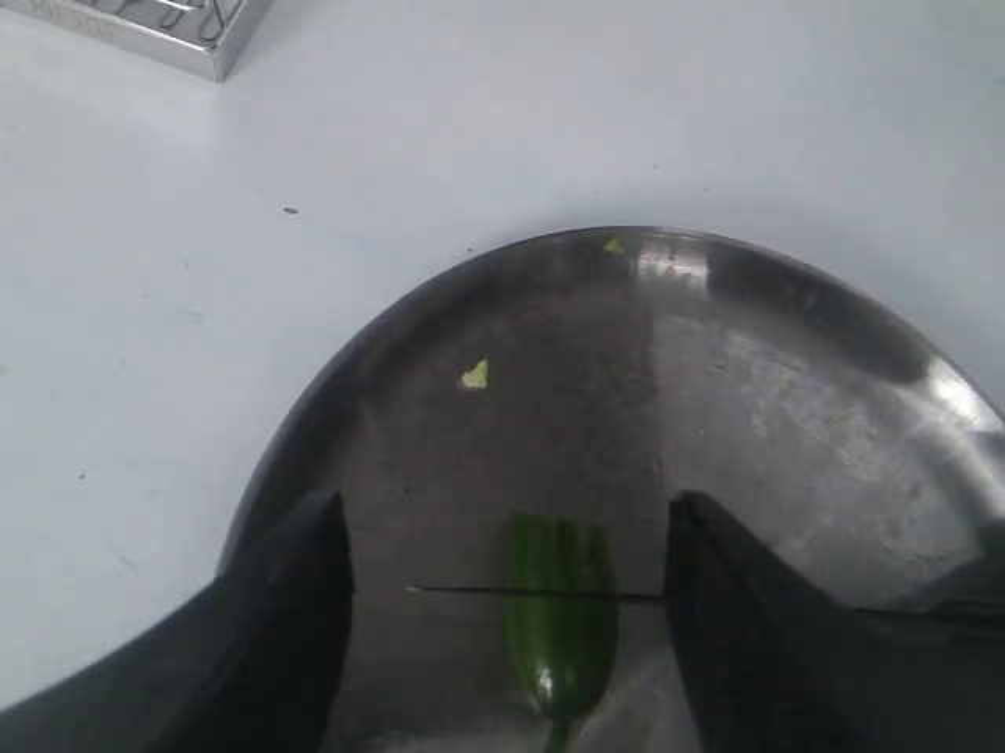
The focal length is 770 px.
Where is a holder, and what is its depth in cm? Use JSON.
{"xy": [157, 24], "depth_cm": 28.0}
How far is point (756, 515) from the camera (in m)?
0.25
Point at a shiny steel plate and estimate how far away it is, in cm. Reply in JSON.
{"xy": [770, 361], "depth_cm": 26.9}
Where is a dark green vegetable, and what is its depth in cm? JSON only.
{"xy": [561, 620], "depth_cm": 20.2}
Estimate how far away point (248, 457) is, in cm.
22.6
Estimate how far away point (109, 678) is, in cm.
7.0
